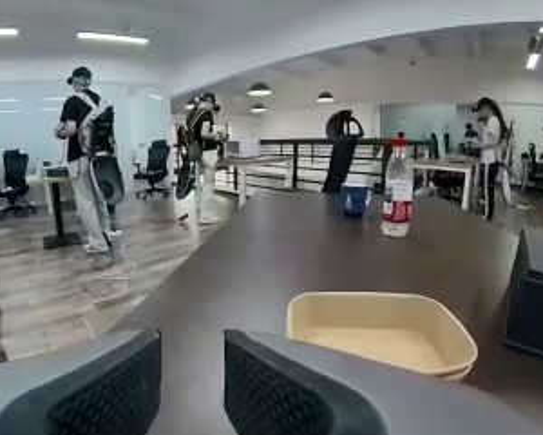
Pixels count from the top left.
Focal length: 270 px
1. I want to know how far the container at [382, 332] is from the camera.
32 cm.
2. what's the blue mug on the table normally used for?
it's normally used for drinking things like coffee, tea or water.
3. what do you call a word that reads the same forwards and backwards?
a palindrome
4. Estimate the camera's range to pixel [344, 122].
147 cm.
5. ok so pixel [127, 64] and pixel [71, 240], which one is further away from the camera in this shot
Pixel [127, 64].
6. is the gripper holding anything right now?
no, there's nothing between its fingers.
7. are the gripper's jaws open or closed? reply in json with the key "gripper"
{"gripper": "open"}
